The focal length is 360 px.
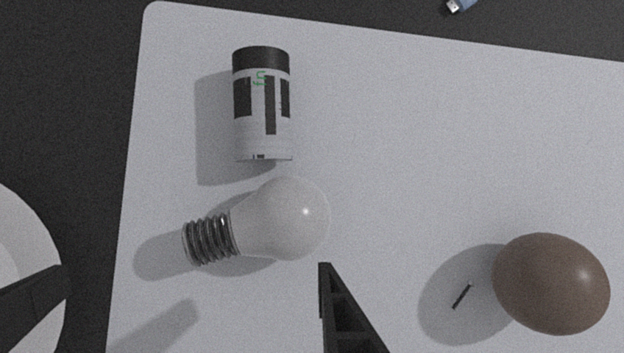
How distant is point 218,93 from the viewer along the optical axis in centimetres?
21.9

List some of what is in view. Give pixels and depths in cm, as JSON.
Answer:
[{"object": "battery", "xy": [261, 105], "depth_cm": 18.9}, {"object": "ball", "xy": [550, 284], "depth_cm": 18.0}, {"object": "bulb", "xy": [263, 225], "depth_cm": 17.7}, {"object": "bolt", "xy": [463, 294], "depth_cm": 22.6}]

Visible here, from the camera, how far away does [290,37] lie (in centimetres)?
22.4

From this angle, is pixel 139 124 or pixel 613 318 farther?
pixel 613 318

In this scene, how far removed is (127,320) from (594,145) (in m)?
0.320

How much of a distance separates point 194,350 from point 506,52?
27.5 cm

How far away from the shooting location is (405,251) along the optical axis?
0.227 meters

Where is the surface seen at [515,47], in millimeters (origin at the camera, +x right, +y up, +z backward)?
(136, 86, -238)

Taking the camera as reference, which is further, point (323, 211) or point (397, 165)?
point (397, 165)

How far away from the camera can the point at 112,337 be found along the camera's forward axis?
21.0cm

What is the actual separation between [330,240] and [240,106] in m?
0.098

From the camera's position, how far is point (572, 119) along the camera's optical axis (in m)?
0.239

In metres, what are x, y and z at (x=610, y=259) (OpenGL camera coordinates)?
(0.201, -0.056, -0.239)

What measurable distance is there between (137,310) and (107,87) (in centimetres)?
13.6

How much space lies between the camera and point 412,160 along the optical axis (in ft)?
0.751

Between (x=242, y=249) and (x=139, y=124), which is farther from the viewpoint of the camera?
(x=139, y=124)

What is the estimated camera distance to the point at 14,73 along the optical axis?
21.0cm

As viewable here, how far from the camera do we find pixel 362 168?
0.741ft
